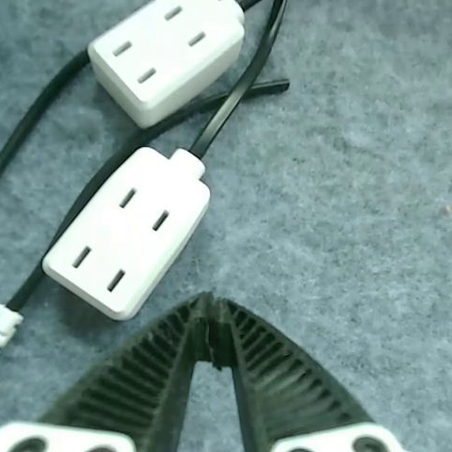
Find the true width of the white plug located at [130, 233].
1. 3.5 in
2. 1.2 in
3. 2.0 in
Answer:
2
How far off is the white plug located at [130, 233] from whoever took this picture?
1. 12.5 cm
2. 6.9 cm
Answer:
1
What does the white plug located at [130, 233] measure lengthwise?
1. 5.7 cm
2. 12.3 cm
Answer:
1
